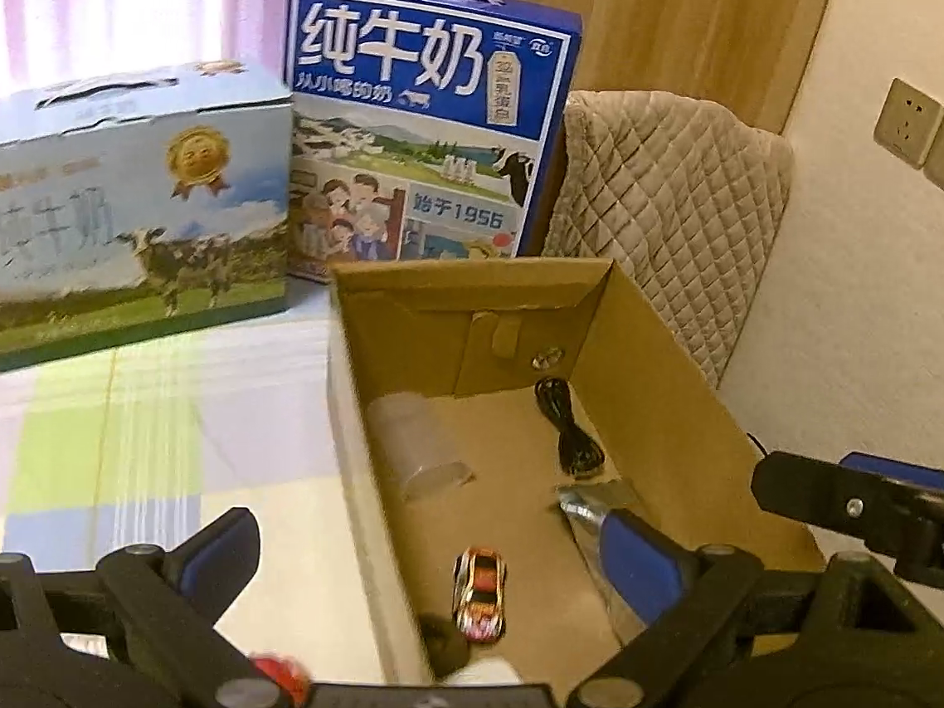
Q: distance between the crinkled silvery wrapper seen at x=585, y=504 and the checked tablecloth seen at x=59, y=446? Answer in a sentence.
It's about 14.8 inches.
how wide would u say the toy car is
Answer in a sentence.
I'd put it at 1.2 inches.
